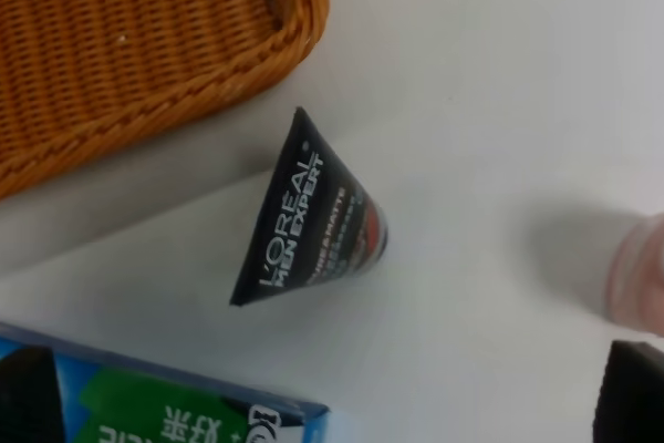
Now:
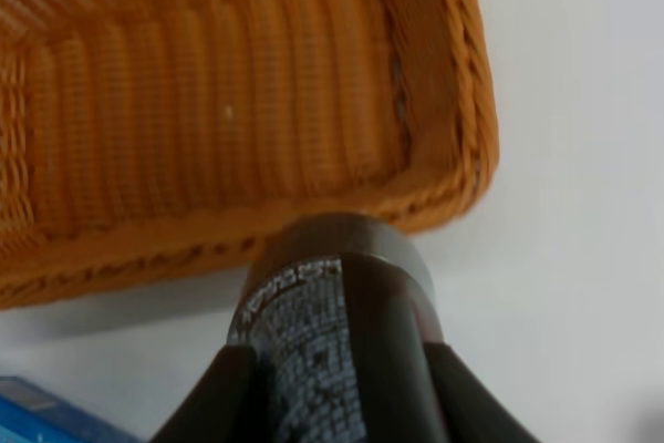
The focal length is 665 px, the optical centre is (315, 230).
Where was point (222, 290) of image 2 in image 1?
[145, 202]
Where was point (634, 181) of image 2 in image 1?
[483, 24]
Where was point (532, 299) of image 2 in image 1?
[412, 148]
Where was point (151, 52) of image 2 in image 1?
[47, 2]
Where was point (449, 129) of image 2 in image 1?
out of view
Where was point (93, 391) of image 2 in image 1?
[46, 316]
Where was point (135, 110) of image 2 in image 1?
[40, 55]
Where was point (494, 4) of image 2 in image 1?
out of view
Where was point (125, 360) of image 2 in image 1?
[70, 283]
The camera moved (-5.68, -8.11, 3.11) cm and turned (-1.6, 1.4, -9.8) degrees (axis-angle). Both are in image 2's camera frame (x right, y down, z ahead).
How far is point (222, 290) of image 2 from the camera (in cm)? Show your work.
Match in image 1: (145, 202)
Lens distortion: small
With the camera's turn undone = (145, 202) rotated by (1.6, -1.4, 9.8) degrees = (136, 153)
Shift in y = 153 - 290 = -137 px
Pixels from centre = 153 - 230 = -77 px
Depth = (focal length * move down - pixels from centre * move ahead) / shift = (665 * (-8.11) - (-77) * 3.11) / (-137) = (-5393.15 - (-239.47)) / (-137) = -5153.68 / (-137) = 37.6 cm
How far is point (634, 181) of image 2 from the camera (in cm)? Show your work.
Match in image 1: (483, 24)
Lens distortion: small
With the camera's turn undone = (483, 24) rotated by (1.6, -1.4, 9.8) degrees = (501, 35)
Shift in y = 35 - 181 = -146 px
Pixels from centre = 35 - 230 = -195 px
Depth = (focal length * move down - pixels from centre * move ahead) / shift = (665 * (-8.11) - (-195) * 3.11) / (-146) = (-5393.15 - (-606.45)) / (-146) = -4786.7 / (-146) = 32.8 cm
